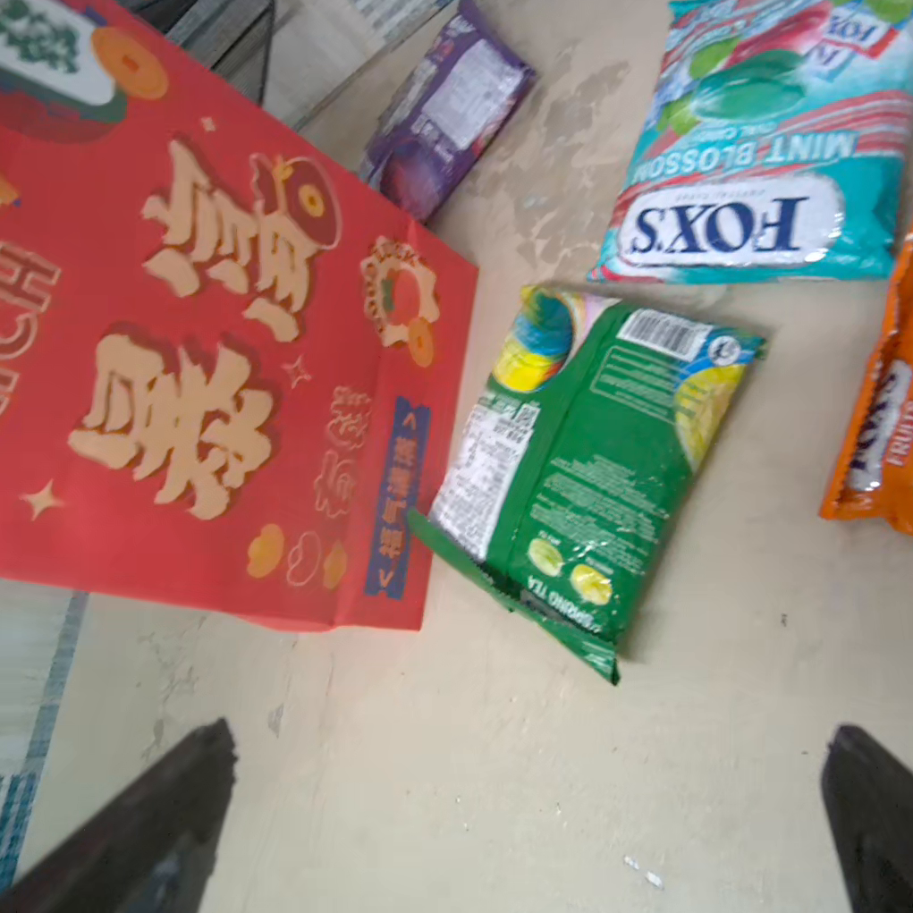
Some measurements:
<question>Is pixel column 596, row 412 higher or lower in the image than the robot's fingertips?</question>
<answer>higher</answer>
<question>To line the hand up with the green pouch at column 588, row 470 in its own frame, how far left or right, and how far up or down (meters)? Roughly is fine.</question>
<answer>right: 0.03; down: 0.04</answer>
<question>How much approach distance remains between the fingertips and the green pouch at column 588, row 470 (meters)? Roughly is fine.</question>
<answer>0.15</answer>
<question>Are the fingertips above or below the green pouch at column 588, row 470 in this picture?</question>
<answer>below</answer>
